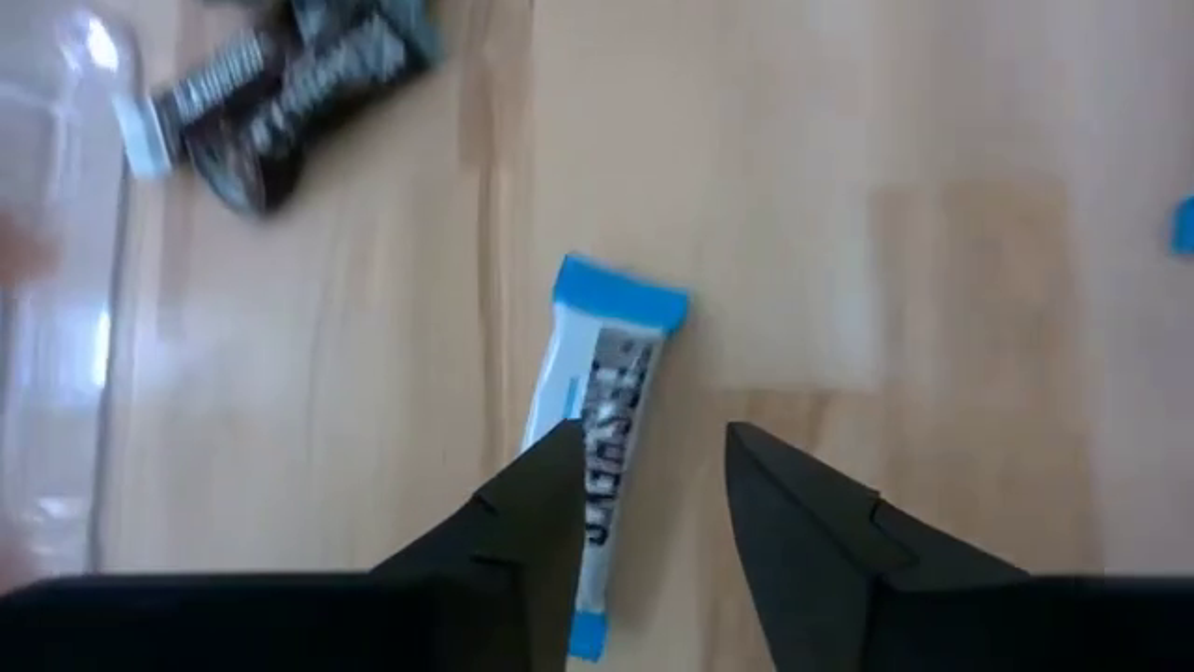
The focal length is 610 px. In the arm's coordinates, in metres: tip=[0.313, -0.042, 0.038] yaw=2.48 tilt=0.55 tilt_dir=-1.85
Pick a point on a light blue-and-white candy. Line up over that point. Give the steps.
Light blue-and-white candy: pixel (612, 381)
Where the gripper would land: (683, 444)
Error right in the picture: about -0.016 m
Error up in the picture: about 0.016 m
Picture right, in the arm's axes = (cos(yaw), sin(yaw)) = (cos(2.48), sin(2.48)) = (-0.789, 0.614)
Picture up, in the arm's axes = (-sin(yaw), cos(yaw)) = (-0.614, -0.789)
Move = error right * picture right + error up * picture up = -0.016 * (-0.789, 0.614) + 0.016 * (-0.614, -0.789) = (0.003, -0.022) m
Goal = tip + move = (0.313, -0.042) + (0.003, -0.022) = (0.316, -0.064) m
Length of the move = sqrt(0.003^2 + (-0.022)^2) = 0.022 m
Lined up already (within 0.02 m)? 0.022 >= 0.02, so no
